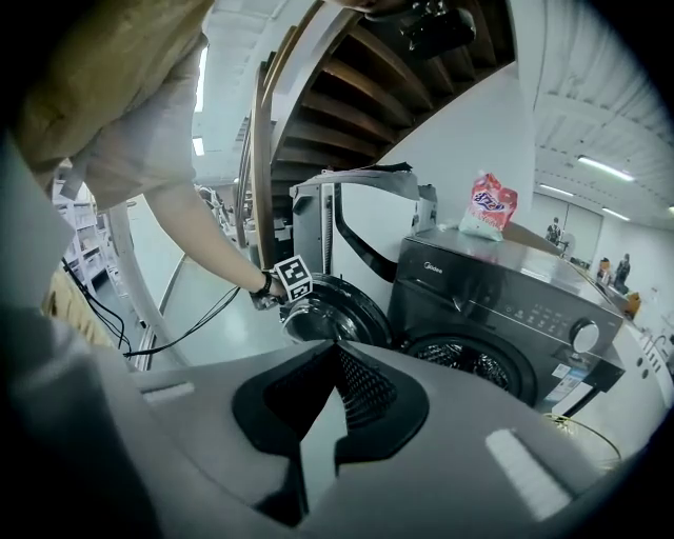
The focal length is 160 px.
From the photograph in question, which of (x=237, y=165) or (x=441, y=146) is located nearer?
(x=441, y=146)

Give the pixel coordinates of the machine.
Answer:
[495, 306]

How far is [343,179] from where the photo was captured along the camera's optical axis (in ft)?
2.073

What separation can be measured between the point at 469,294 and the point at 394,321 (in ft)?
0.827

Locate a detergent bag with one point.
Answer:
[493,207]

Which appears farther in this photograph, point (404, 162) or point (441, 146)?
point (441, 146)

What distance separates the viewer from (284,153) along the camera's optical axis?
48.53 inches

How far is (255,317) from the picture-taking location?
136.9 cm

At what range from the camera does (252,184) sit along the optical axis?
124.6 centimetres

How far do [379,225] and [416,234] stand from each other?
211 mm

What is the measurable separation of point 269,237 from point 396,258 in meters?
1.258

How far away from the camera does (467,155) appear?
1.066 metres

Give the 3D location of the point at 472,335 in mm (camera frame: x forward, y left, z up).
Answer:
(290, -311, -168)

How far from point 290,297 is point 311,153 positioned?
1.580m

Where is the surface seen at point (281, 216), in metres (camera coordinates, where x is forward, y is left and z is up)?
(1.899, 0.713, 0.590)

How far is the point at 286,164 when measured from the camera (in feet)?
4.761

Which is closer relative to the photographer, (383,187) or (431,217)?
(383,187)

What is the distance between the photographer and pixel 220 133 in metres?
2.153

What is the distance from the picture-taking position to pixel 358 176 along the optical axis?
615 mm
